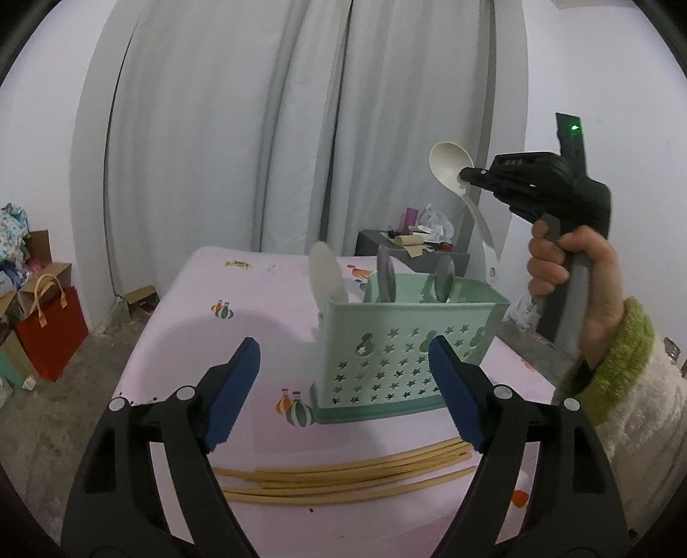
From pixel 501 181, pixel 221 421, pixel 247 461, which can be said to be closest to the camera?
pixel 221 421

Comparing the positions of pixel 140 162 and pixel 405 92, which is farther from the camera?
pixel 405 92

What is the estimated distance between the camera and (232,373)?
8.9 centimetres

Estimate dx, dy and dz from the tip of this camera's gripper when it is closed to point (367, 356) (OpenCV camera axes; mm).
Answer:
(19, 34, 80)

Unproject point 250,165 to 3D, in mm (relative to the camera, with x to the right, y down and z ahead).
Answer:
(-382, -436, 955)

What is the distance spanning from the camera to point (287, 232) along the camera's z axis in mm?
1077

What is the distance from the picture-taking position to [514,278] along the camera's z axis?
141.3 centimetres

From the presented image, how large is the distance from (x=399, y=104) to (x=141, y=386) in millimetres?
1479

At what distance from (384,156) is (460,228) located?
2.472ft

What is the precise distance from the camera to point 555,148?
1113mm

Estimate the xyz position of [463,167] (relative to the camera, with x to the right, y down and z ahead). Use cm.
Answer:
(13.5, -12.0, 26.2)

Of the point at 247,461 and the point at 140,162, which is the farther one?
the point at 140,162

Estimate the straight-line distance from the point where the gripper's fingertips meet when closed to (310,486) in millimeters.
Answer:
147

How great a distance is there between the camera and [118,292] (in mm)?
1010

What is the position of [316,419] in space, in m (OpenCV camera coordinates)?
(-0.029, 0.147, 0.235)

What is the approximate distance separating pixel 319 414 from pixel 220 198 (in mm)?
976

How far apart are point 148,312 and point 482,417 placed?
1.360 metres

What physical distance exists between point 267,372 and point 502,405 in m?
0.274

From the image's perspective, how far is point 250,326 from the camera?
36.6 centimetres

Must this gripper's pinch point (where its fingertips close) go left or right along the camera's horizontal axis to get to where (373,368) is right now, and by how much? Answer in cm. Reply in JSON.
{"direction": "right", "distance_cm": 2.5}

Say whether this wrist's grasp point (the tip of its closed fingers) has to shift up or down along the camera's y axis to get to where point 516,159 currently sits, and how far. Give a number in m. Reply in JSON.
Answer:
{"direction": "up", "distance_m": 0.130}

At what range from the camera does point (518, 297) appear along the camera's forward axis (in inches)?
59.37

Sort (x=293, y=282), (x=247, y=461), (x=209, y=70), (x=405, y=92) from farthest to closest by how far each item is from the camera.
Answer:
(x=405, y=92) → (x=209, y=70) → (x=293, y=282) → (x=247, y=461)

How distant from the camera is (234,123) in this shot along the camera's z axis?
2.852 ft

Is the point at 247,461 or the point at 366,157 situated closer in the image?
the point at 247,461

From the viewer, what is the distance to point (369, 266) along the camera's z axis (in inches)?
26.75

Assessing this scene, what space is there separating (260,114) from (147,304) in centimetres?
102.2
